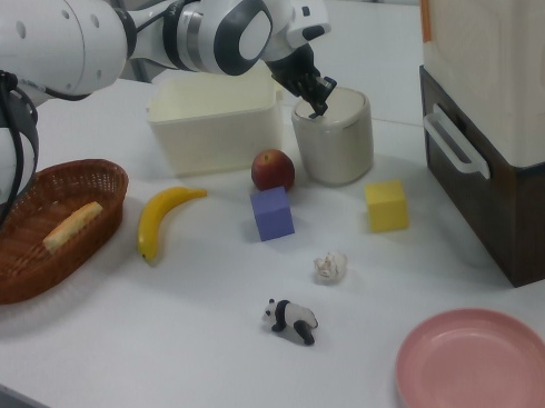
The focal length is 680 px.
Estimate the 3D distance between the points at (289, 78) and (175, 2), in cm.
21.0
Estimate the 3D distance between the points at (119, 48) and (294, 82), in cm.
41.8
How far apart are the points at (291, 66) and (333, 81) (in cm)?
7.8
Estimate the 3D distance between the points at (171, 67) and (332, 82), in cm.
25.4
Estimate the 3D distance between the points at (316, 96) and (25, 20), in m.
0.554
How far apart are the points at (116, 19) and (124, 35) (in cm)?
1.8
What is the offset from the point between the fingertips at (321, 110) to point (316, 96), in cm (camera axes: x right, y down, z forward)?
-0.7, -2.1, -4.8
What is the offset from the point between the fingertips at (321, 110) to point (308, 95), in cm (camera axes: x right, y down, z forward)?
-1.9, -2.1, -7.0
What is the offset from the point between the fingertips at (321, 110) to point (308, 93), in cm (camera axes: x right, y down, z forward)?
-1.9, -2.3, -7.1
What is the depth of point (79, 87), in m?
0.688
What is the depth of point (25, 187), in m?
0.600
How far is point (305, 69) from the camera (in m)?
1.044
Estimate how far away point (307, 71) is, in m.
1.049
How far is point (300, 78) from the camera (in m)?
1.076
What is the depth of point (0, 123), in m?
0.563
